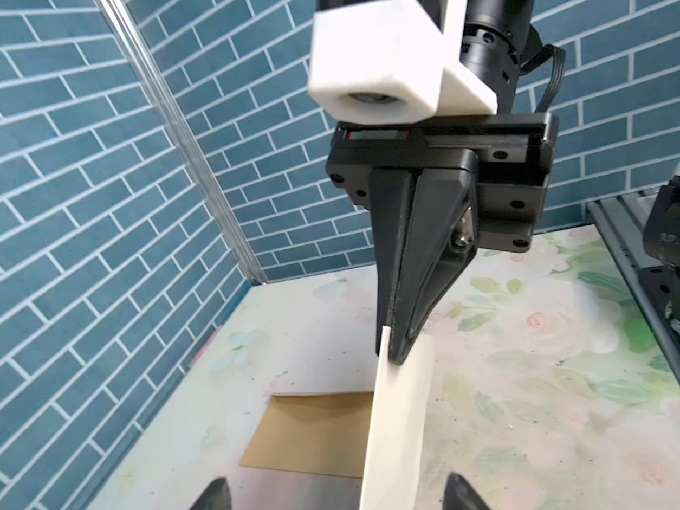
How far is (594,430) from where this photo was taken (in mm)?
342

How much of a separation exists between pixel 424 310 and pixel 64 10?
0.79 metres

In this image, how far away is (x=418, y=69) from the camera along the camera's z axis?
103 mm

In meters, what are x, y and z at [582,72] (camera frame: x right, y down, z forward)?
(0.362, -0.251, 0.570)

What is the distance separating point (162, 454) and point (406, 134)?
56.6cm

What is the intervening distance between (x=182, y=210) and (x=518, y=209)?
740mm

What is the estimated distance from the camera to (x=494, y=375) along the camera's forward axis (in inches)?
16.99

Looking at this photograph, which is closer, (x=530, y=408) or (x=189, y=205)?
(x=530, y=408)

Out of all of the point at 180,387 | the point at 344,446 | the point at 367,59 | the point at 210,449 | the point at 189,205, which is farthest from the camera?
the point at 189,205

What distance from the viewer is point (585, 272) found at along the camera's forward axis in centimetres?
52.3

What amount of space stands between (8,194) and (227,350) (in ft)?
1.31

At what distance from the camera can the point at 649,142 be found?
59.0cm

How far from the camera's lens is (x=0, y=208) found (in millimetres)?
496

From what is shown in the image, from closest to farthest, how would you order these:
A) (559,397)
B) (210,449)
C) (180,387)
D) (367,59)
(367,59) → (559,397) → (210,449) → (180,387)

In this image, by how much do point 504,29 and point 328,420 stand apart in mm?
423

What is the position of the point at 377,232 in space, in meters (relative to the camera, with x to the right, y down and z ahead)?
(0.017, -0.008, 0.169)

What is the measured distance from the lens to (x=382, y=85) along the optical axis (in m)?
0.10

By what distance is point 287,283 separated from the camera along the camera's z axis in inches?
32.72

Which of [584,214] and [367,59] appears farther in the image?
[584,214]

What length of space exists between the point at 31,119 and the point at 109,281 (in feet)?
0.82

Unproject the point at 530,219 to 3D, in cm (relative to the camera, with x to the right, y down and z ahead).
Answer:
(9.3, -1.5, 18.1)

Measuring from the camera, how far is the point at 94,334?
0.57 m

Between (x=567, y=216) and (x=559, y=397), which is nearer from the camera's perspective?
(x=559, y=397)
